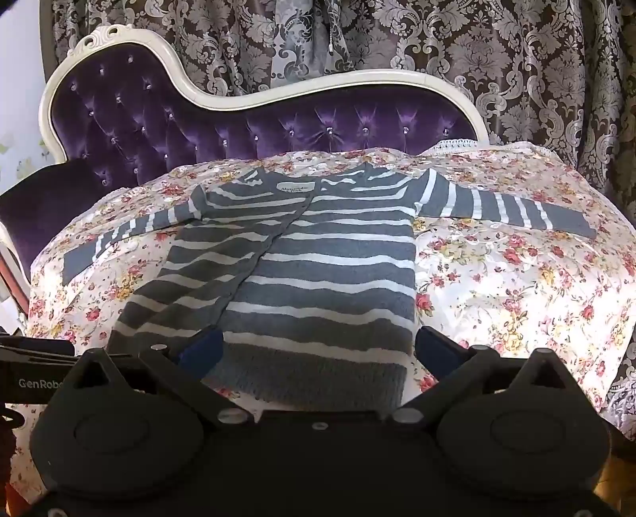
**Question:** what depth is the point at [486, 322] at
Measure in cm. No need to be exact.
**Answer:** Roughly 27 cm.

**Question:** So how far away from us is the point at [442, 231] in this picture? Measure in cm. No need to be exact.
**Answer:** The depth is 37 cm.

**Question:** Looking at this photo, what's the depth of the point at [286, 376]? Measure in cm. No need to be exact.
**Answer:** Roughly 22 cm from the viewpoint.

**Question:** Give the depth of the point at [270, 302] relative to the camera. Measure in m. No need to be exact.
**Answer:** I'd say 0.28 m.

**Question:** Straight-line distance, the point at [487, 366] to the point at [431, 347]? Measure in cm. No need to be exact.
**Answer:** They're about 3 cm apart.

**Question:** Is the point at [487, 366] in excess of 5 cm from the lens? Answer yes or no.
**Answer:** Yes

